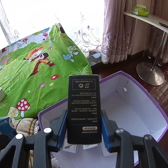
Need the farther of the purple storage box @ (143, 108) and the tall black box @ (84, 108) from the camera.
That's the purple storage box.
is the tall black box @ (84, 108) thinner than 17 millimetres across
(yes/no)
No
